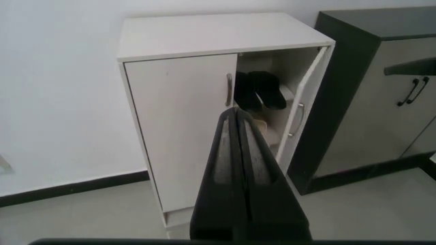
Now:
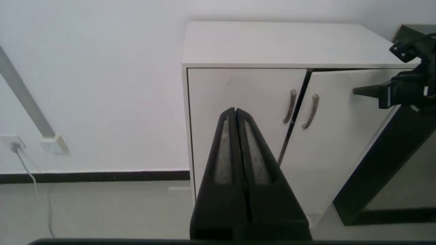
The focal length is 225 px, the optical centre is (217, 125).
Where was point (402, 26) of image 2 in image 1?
[320, 12]
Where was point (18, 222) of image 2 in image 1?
out of view
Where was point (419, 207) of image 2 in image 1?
[358, 168]
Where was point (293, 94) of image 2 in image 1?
[230, 78]
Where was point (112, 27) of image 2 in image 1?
[42, 30]
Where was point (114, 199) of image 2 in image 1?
[74, 211]
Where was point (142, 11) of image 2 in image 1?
[74, 11]
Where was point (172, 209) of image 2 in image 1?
[138, 211]
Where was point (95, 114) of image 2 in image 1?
[38, 124]
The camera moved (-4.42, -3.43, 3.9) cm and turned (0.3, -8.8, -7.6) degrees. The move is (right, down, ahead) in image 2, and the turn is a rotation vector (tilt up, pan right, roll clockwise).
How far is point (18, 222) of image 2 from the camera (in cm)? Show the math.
Same point in image 1: out of view, so can't triangulate
Estimated depth ≈ 103.2 cm
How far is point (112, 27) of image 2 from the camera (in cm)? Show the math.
Same point in image 1: (42, 30)
Lens distortion: small
With the camera's turn undone = (42, 30) rotated by (-0.3, 8.8, 7.6) degrees = (104, 22)
Disparity in x = 104 − 112 = -8 px, too small to triangulate
Estimated depth ≈ 69.2 cm
